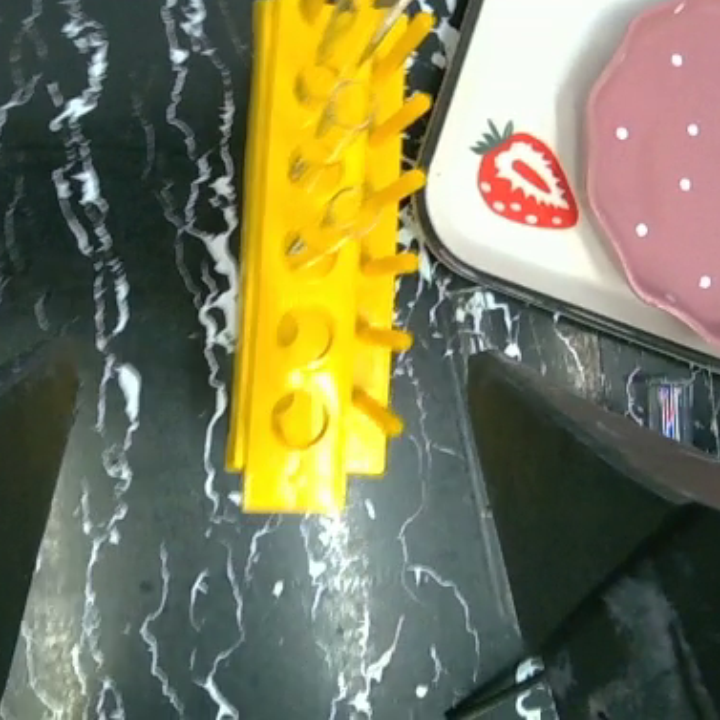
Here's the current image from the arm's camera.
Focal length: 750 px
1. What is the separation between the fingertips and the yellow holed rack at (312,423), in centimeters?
13.7
